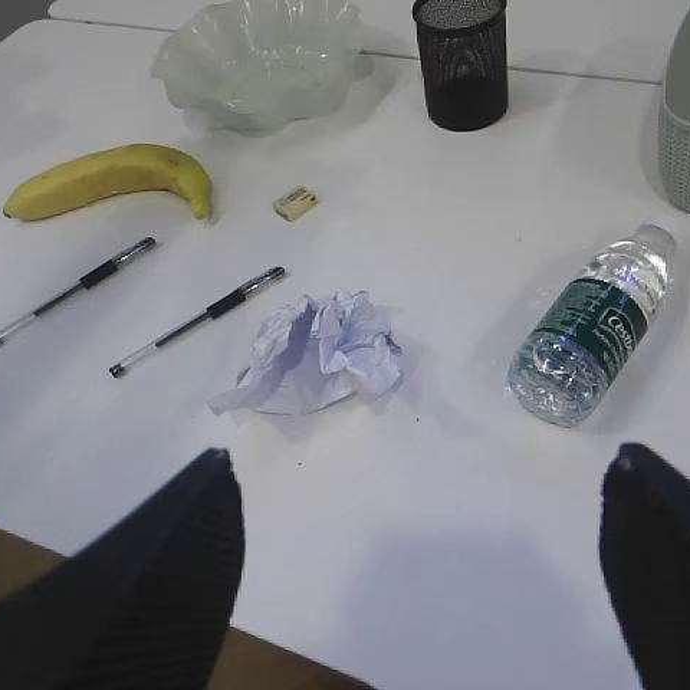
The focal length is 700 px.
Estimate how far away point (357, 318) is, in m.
0.520
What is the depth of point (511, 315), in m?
0.523
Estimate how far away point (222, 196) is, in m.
0.654
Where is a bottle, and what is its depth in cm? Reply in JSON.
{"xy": [569, 360], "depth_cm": 42.5}
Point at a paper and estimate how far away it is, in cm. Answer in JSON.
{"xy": [321, 351], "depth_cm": 43.3}
